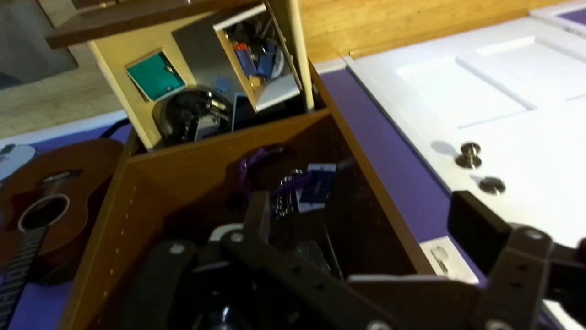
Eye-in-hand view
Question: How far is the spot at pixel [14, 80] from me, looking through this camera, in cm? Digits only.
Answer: 144.8

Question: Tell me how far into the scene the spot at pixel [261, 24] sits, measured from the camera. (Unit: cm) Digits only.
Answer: 54.2

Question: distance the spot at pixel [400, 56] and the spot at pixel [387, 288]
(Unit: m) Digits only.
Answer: 1.691

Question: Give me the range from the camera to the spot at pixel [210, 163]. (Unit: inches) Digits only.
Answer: 22.3

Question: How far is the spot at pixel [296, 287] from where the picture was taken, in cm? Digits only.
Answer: 8.4

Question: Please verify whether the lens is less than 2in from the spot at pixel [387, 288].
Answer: no

